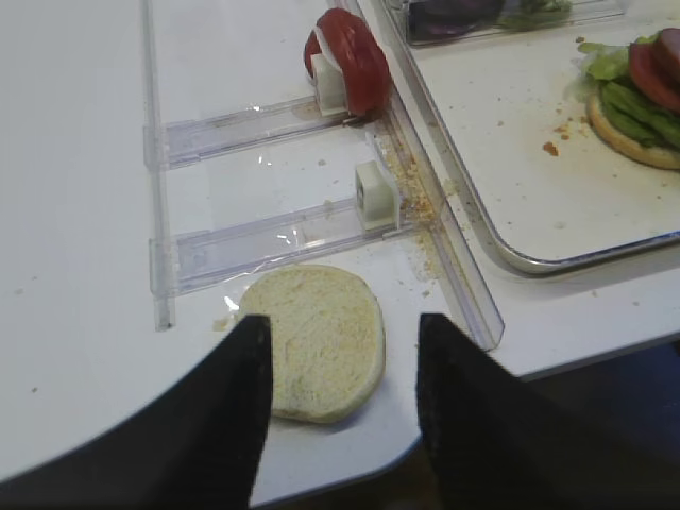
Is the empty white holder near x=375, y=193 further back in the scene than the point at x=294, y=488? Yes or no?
Yes.
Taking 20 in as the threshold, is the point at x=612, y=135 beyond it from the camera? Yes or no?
No.
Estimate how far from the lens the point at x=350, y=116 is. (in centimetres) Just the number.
38.2
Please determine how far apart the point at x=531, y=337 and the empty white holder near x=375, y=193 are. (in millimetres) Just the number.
115
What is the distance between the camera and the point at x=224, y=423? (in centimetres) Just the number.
7.8
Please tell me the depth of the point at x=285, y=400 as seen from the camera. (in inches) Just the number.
10.3
